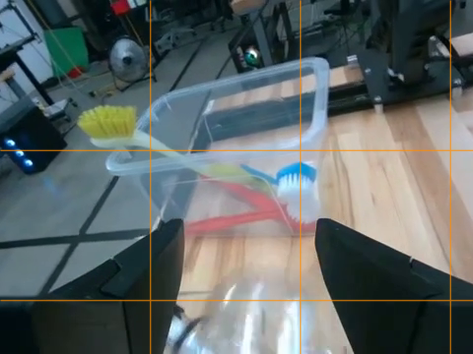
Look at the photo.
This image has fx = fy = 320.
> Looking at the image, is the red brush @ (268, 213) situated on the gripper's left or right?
right
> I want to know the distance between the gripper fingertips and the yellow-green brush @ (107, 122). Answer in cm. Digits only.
30.6
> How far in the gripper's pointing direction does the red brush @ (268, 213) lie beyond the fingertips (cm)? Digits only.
24.1
